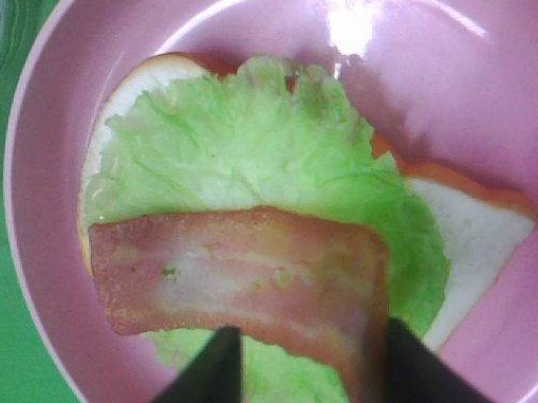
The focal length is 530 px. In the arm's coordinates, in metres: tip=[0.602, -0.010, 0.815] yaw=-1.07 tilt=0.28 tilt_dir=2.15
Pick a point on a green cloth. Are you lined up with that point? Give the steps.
Green cloth: at (17, 402)
Where the gripper would land: (336, 274)
Offset right in the picture ≈ -0.164 m
Offset up in the picture ≈ -0.111 m
Picture right, in the arm's axes = (cos(yaw), sin(yaw)) = (cos(-1.07), sin(-1.07)) = (0.480, -0.877)
Picture up, in the arm's axes = (-sin(yaw), cos(yaw)) = (0.877, 0.480)
Move = offset right * picture right + offset up * picture up = -0.164 * (0.480, -0.877) + (-0.111) * (0.877, 0.480) = (-0.176, 0.091) m
Goal = tip + move = (0.602, -0.010) + (-0.176, 0.091) = (0.426, 0.081) m
Distance to move = sqrt((-0.176)^2 + 0.091^2) = 0.198 m
Lined up (within 0.02 m)? 0.198 >= 0.02, so no
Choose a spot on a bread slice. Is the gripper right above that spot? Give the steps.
Bread slice: at (482, 222)
Where the gripper would land: (336, 274)
Offset right in the picture ≈ 0.039 m
Offset up in the picture ≈ 0.022 m
Picture right, in the arm's axes = (cos(yaw), sin(yaw)) = (cos(-1.07), sin(-1.07)) = (0.480, -0.877)
Picture up, in the arm's axes = (-sin(yaw), cos(yaw)) = (0.877, 0.480)
Move = offset right * picture right + offset up * picture up = 0.039 * (0.480, -0.877) + 0.022 * (0.877, 0.480) = (0.038, -0.024) m
Goal = tip + move = (0.602, -0.010) + (0.038, -0.024) = (0.640, -0.034) m
Distance to move = sqrt(0.038^2 + (-0.024)^2) = 0.045 m
Lined up (within 0.02 m)? 0.045 >= 0.02, so no
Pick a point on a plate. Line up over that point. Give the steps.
Plate: at (501, 85)
Where the gripper would land: (336, 274)
Offset right in the picture ≈ 0.041 m
Offset up in the picture ≈ 0.055 m
Picture right, in the arm's axes = (cos(yaw), sin(yaw)) = (cos(-1.07), sin(-1.07)) = (0.480, -0.877)
Picture up, in the arm's axes = (-sin(yaw), cos(yaw)) = (0.877, 0.480)
Move = offset right * picture right + offset up * picture up = 0.041 * (0.480, -0.877) + 0.055 * (0.877, 0.480) = (0.068, -0.010) m
Goal = tip + move = (0.602, -0.010) + (0.068, -0.010) = (0.670, -0.020) m
Distance to move = sqrt(0.068^2 + (-0.010)^2) = 0.069 m
Lined up before the move (within 0.02 m)? 0.069 >= 0.02, so no
